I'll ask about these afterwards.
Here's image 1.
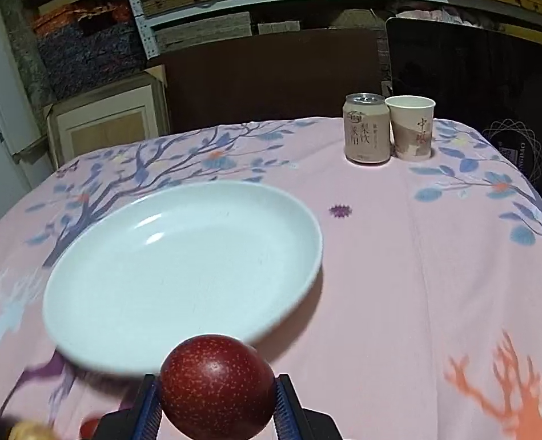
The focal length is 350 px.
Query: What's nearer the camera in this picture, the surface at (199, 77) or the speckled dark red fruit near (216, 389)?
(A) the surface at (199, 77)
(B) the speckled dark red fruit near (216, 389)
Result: B
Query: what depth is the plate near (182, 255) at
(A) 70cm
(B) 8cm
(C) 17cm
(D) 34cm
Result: D
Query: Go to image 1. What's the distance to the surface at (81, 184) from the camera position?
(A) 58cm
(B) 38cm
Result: A
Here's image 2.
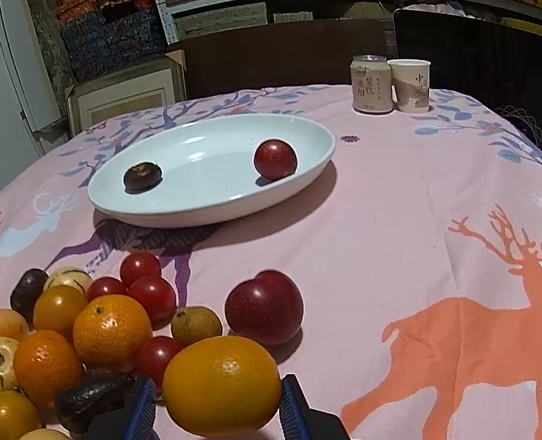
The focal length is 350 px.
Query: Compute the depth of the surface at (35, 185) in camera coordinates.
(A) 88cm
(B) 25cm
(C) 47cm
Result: C
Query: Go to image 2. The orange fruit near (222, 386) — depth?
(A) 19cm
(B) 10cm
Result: B
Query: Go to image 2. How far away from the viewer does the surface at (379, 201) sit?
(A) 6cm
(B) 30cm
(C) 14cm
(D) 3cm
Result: B
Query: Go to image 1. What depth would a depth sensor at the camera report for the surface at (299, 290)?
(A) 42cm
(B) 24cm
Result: B
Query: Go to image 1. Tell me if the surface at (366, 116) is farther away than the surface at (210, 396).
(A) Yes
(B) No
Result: A
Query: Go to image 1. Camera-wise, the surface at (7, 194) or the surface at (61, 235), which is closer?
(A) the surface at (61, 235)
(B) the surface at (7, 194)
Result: A
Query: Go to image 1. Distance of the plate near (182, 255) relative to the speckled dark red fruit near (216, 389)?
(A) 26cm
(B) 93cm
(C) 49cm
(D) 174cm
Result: A
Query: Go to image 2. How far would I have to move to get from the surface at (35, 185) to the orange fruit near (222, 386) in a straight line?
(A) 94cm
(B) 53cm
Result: B
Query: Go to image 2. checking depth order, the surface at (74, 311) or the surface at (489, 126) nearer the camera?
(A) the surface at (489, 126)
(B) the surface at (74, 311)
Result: B
